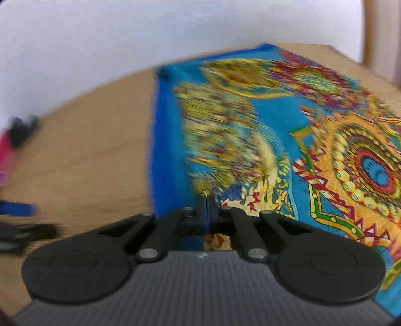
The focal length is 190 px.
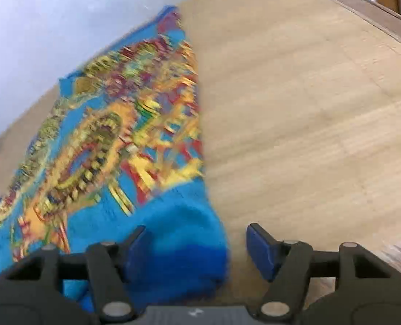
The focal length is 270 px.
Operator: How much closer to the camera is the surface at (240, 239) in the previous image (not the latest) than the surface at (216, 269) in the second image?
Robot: 3.0 inches
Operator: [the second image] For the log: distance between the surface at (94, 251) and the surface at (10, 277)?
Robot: 1.3 inches
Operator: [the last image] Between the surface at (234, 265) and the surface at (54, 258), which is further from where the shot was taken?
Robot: the surface at (234, 265)
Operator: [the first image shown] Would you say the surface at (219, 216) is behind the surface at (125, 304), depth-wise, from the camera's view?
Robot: yes
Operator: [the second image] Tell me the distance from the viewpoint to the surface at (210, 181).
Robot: 8.4 inches
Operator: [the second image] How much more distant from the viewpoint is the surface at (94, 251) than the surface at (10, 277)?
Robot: 1.0 inches
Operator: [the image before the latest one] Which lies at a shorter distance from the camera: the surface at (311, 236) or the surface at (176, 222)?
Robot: the surface at (311, 236)
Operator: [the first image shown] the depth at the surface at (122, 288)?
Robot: 1.7 inches
